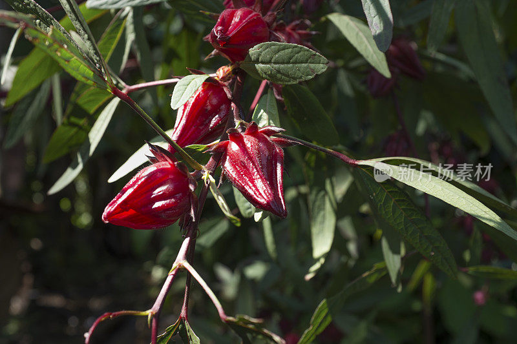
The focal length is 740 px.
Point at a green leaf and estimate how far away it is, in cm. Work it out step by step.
Position in the image: (406, 219)
Edges: (355, 169), (455, 273)
Span in pixels = √((455 − 355)² + (273 − 169)²) = 144 px
Actual span ≈ 7.2 cm
Distance from the camera = focal length × actual span ÷ span in pixels = 740 × 7.2 ÷ 144 = 37.0 cm
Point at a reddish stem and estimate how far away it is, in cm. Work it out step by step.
Position in the image: (257, 98)
Edges: (248, 117), (265, 80)
Span in pixels = √((265 − 248)² + (117 − 80)²) = 41 px
Actual span ≈ 2.1 cm
Distance from the camera = focal length × actual span ÷ span in pixels = 740 × 2.1 ÷ 41 = 37.9 cm
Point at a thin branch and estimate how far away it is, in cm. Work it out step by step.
Position in the image: (321, 149)
Edges: (276, 135), (357, 162)
Span in pixels = √((357 − 276)² + (162 − 135)²) = 85 px
Actual span ≈ 4.2 cm
Distance from the camera = focal length × actual span ÷ span in pixels = 740 × 4.2 ÷ 85 = 36.6 cm
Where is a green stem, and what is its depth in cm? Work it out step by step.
Position in the image: (156, 128)
Edges: (113, 87), (202, 169)
Span in pixels = √((202 − 113)² + (169 − 87)²) = 121 px
Actual span ≈ 5.3 cm
Distance from the camera = focal length × actual span ÷ span in pixels = 740 × 5.3 ÷ 121 = 32.4 cm
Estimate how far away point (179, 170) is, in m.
0.32
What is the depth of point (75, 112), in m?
0.44
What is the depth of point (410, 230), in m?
0.36
